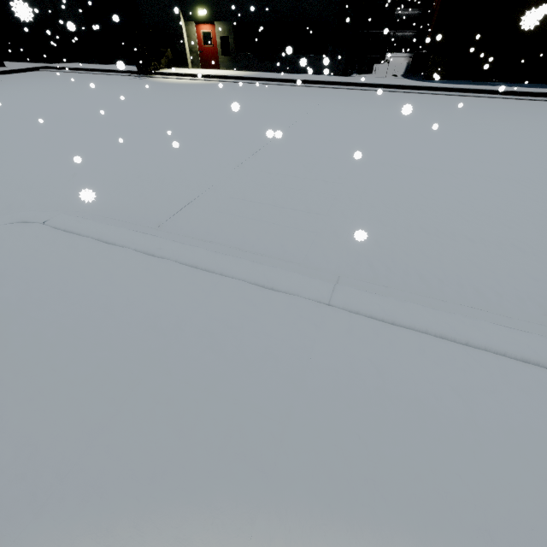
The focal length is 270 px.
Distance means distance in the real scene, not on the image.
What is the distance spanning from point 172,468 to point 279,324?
1382 millimetres

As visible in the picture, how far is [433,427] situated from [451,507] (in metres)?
0.45

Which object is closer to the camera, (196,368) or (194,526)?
(194,526)

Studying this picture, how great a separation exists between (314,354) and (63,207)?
526cm

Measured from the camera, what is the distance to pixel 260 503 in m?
1.67

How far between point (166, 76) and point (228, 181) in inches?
668

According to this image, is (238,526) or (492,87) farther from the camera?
(492,87)

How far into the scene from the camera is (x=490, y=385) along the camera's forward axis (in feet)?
7.24

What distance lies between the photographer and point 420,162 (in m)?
6.56

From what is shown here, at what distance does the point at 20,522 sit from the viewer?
1.61 meters

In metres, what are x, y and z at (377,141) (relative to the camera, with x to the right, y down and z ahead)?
(2.97, -3.77, 7.81)

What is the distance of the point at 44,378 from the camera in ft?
7.46

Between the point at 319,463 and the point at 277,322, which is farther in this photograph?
the point at 277,322

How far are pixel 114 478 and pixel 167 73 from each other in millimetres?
22075

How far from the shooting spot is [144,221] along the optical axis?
181 inches

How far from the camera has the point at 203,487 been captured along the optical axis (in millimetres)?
1732

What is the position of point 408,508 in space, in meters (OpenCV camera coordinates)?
(0.82, 1.42, 1.66)

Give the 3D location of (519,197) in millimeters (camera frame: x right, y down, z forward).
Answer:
(4692, -1444, 5223)

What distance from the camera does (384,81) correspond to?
47.4 feet

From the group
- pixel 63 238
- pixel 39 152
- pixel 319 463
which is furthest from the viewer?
pixel 39 152

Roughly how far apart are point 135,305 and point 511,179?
7.54m

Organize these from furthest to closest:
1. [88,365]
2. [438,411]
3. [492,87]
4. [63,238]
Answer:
1. [492,87]
2. [63,238]
3. [88,365]
4. [438,411]

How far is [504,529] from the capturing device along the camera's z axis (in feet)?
5.21
